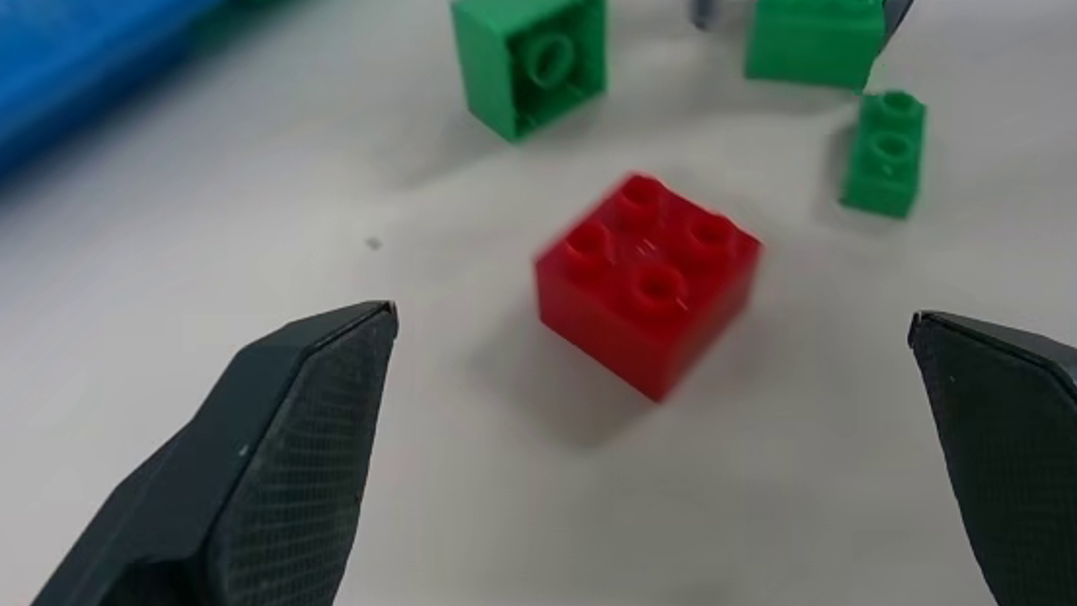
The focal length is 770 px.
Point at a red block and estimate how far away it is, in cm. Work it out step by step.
Pixel: (645, 277)
Endpoints: (589, 354), (695, 202)
Span in pixels = √((695 - 589)² + (354 - 202)²) = 185 px
Actual span ≈ 3.6 cm
Depth = focal length × actual span / span in pixels = 770 × 3.6 / 185 = 15.0 cm
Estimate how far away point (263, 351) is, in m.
0.08
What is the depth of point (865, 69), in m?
0.20
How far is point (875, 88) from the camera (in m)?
0.20
